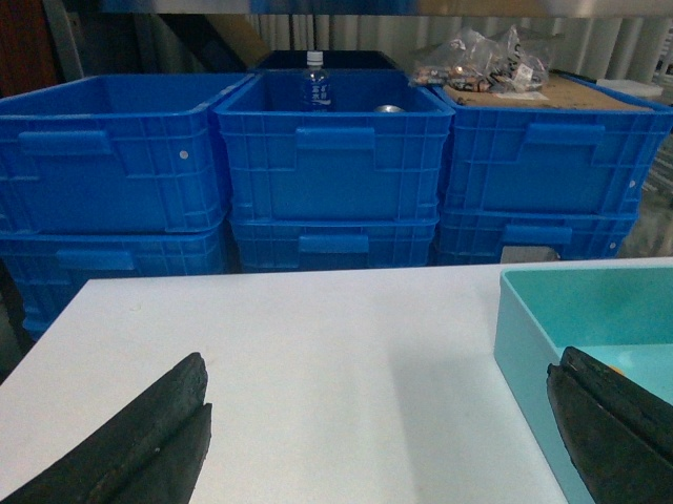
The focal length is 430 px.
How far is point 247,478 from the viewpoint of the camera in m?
0.332

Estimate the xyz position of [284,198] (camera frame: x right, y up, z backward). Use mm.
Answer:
(-87, 91, -605)

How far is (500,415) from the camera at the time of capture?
1.264ft

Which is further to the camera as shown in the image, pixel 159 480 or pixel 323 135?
pixel 323 135

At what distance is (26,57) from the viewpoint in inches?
30.90

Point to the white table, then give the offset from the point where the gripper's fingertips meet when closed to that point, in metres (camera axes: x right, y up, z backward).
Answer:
[317,348], offset (-0.040, -0.071, -0.366)

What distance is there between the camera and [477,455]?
1.150 feet

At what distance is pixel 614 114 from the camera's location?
586 millimetres

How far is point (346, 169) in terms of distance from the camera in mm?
583

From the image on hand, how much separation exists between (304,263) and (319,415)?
304mm

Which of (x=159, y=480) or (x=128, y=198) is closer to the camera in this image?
(x=159, y=480)

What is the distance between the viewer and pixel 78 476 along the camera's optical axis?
0.063 metres

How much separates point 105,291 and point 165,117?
24.1 cm

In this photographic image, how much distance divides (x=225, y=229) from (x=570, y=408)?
580mm

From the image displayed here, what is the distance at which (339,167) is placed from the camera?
582 mm

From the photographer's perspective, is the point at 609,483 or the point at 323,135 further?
the point at 323,135

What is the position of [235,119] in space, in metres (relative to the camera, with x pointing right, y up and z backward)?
(-0.141, 0.184, -0.542)

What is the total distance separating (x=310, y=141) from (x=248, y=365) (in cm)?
28.9
